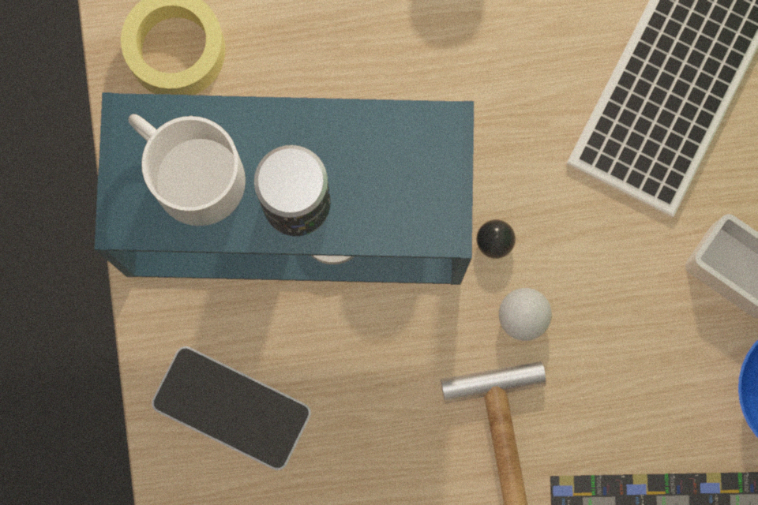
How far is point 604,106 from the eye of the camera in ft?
6.061

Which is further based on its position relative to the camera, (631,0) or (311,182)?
(631,0)

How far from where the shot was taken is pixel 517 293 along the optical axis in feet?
5.858

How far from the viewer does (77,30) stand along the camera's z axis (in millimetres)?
2688

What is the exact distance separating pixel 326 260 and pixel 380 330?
9.7 centimetres

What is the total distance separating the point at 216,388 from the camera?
1.808 meters

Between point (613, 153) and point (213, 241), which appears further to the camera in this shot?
point (613, 153)

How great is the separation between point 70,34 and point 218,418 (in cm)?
107.8

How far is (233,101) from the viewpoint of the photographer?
164.5cm

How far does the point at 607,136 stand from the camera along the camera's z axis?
6.046ft

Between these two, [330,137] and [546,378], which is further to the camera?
[546,378]

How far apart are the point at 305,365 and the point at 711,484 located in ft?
1.484

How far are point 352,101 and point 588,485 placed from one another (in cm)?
49.1

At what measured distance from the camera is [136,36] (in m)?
1.822

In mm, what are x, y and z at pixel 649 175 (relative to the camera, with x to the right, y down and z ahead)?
(296, -84, 1837)

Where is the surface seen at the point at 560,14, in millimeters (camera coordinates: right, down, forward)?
(202, -266, 1877)

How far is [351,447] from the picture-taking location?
180.8 cm
